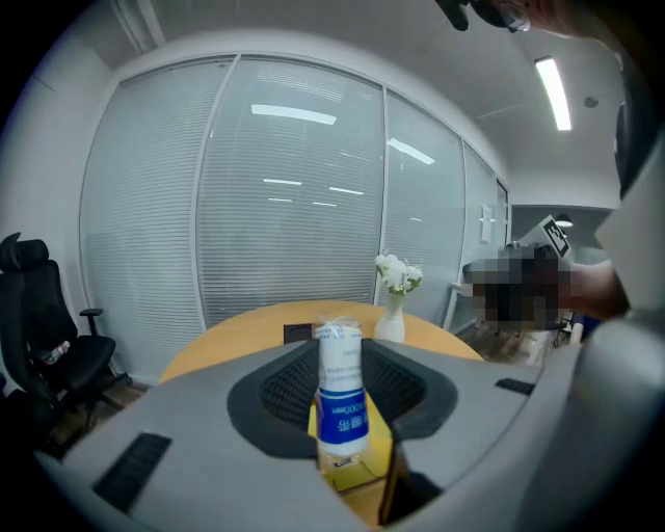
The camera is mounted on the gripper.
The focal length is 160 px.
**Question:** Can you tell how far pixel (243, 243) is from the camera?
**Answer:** 75.9 centimetres.

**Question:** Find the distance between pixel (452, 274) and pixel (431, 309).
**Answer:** 43.1 centimetres.

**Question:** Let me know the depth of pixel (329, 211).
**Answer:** 88.3 centimetres.

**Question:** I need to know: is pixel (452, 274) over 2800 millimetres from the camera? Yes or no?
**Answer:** No.

